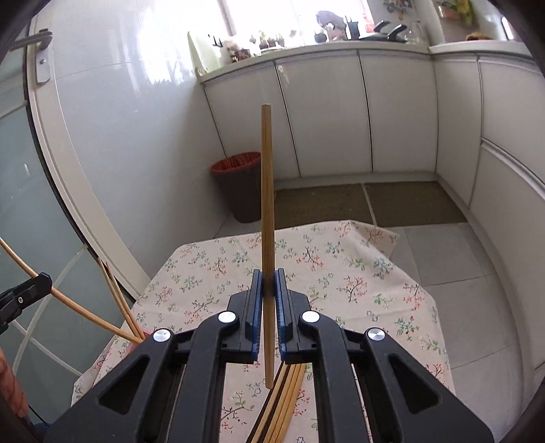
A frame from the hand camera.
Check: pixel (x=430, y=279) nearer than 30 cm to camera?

No.

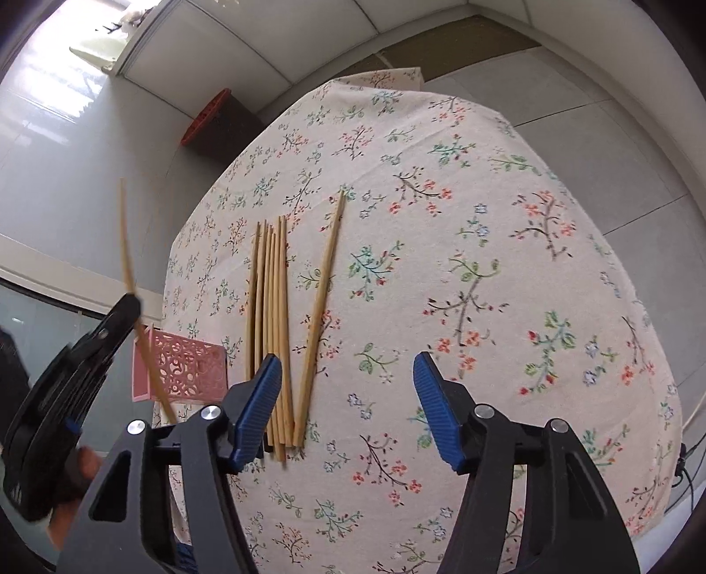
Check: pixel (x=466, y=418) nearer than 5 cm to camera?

No.

